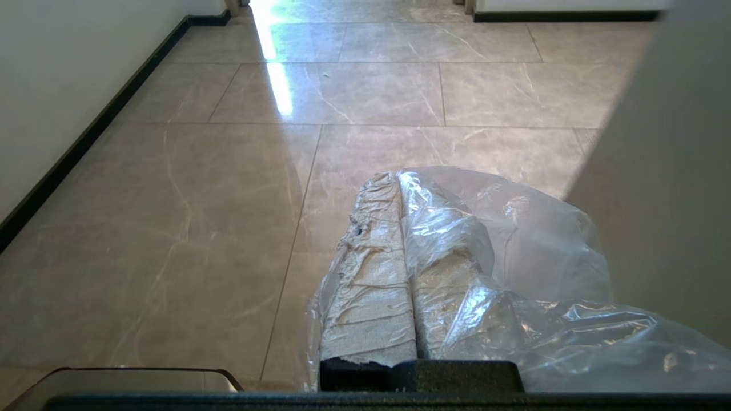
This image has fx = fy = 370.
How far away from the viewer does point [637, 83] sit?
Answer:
179 millimetres.
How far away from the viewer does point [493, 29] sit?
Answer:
1638 millimetres.
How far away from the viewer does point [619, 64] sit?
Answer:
1417 millimetres.
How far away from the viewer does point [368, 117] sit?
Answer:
1258 millimetres.
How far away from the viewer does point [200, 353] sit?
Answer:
763 millimetres.
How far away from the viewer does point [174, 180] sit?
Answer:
1101 millimetres.
